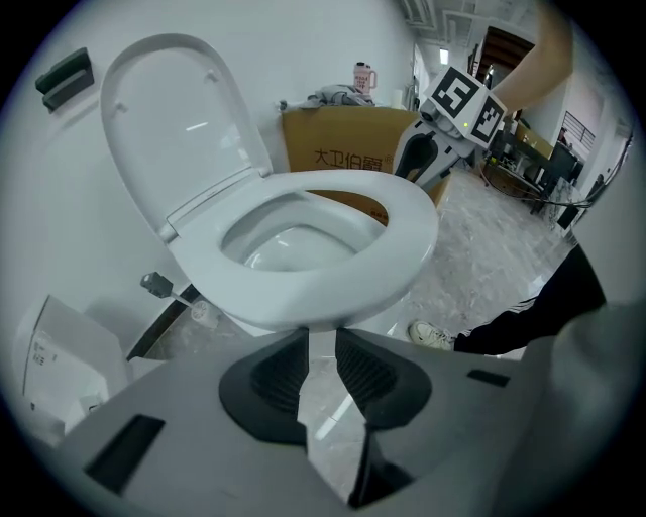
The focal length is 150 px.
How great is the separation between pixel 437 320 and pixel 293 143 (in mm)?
1111

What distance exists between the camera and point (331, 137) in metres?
0.56

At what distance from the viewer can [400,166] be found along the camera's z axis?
21.3 centimetres

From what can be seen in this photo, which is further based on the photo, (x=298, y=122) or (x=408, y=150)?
(x=298, y=122)

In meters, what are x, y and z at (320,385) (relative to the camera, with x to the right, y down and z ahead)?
(-0.005, 0.471, 0.458)

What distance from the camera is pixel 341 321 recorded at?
0.330ft

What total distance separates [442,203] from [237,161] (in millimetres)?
1475

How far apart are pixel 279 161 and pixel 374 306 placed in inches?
36.20

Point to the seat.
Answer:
(404, 242)

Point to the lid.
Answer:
[182, 121]

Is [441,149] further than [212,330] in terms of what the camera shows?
No

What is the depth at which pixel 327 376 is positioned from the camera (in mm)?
476

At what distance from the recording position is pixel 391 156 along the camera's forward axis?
48.3 centimetres

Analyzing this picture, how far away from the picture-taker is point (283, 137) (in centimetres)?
69.3

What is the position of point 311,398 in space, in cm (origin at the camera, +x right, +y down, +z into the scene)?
(-3.8, 51.4, 43.1)

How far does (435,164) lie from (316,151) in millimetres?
646

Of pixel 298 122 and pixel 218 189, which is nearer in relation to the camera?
pixel 218 189

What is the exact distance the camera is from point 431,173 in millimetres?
173

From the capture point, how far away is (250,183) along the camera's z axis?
0.41m
